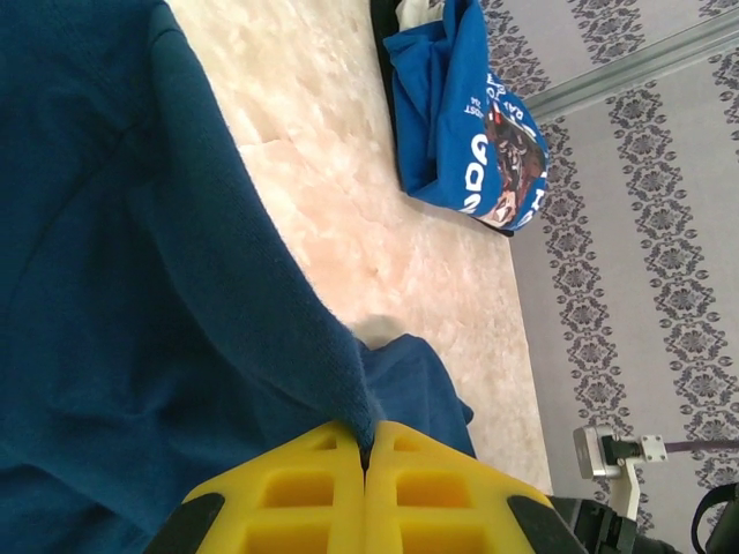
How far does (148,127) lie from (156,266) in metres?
0.065

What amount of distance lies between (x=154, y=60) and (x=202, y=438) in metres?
0.161

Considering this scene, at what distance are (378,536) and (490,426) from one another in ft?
1.640

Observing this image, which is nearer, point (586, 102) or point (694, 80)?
point (694, 80)

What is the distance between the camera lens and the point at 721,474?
585 millimetres

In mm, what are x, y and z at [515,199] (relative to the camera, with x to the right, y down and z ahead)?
(188, -100, 554)

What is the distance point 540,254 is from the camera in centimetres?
75.7

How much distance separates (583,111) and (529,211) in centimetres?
26.4

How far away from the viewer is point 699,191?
0.633 m

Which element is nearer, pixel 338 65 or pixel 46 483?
pixel 46 483

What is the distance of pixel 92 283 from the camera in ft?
0.615

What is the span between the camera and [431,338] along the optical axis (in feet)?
1.468

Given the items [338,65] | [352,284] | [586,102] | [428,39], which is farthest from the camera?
[586,102]

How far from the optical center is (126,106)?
20.4 cm

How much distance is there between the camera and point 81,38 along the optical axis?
0.646 feet

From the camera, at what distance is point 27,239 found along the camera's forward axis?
6.96 inches

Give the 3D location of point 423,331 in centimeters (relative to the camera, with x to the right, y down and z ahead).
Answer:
(5.9, 4.9, 43.8)
